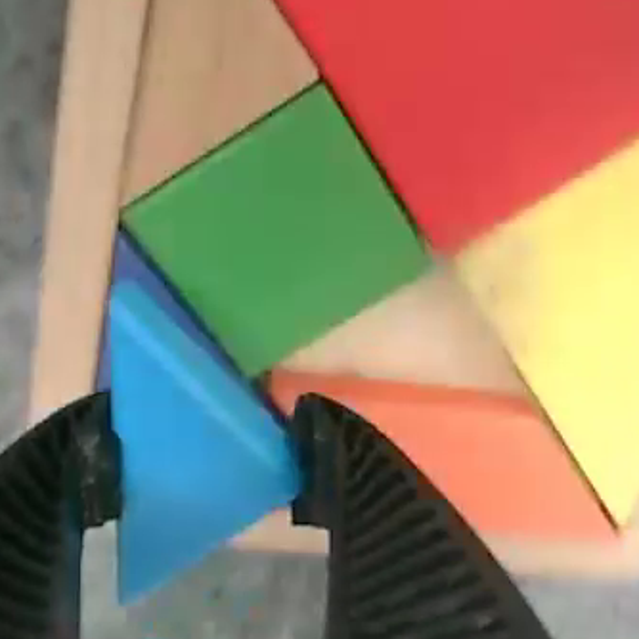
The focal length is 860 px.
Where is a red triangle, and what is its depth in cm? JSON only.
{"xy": [484, 35], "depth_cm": 12.3}
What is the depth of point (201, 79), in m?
0.12
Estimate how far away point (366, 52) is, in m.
0.12
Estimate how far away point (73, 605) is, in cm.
9.3
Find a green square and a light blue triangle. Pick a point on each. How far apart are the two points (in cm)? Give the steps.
Green square: at (272, 228), depth: about 13.2 cm
Light blue triangle: at (171, 393), depth: about 11.7 cm
Offset across the image: about 2.7 cm
Depth offset = 13.2 - 11.7 = 1.5 cm
Distance = sqrt(offset across the image^2 + depth offset^2) = sqrt(2.7^2 + 1.5^2) = 3.1 cm
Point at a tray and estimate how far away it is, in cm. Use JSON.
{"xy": [100, 75], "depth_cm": 12.1}
